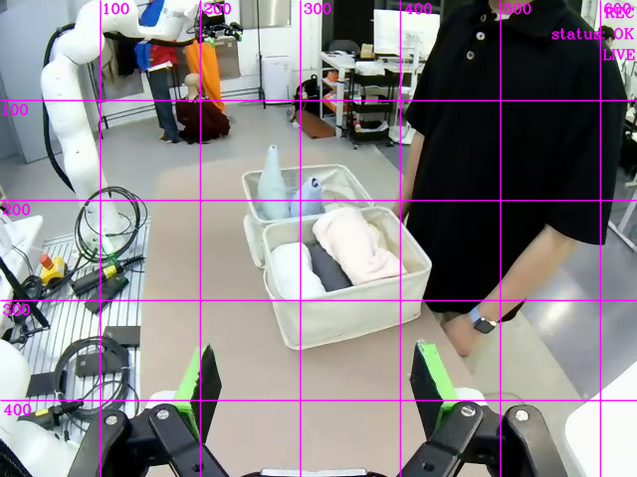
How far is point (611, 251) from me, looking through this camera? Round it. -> Approximately 7 ft
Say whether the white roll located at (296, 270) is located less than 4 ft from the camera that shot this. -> Yep
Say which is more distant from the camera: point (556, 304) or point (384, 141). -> Point (384, 141)
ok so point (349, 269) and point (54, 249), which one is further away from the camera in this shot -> Point (54, 249)
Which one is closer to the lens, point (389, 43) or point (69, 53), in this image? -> Point (69, 53)
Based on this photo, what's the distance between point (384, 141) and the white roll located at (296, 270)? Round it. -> Approximately 10 ft
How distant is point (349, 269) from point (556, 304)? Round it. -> Approximately 6 ft
